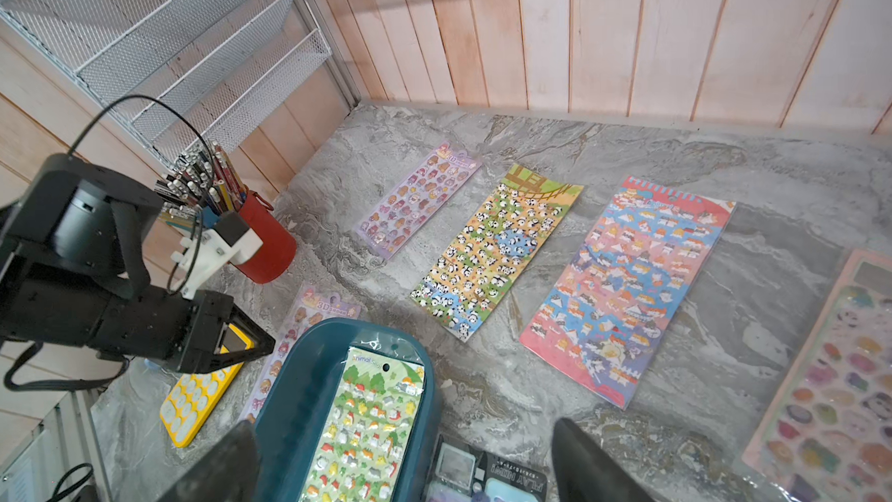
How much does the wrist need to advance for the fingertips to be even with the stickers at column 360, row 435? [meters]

That'd be 0.169 m.

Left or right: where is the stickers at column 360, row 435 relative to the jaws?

I'd say left.

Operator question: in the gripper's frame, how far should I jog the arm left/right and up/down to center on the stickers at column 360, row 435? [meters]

Move the gripper 0.049 m to the left and 0.231 m down.

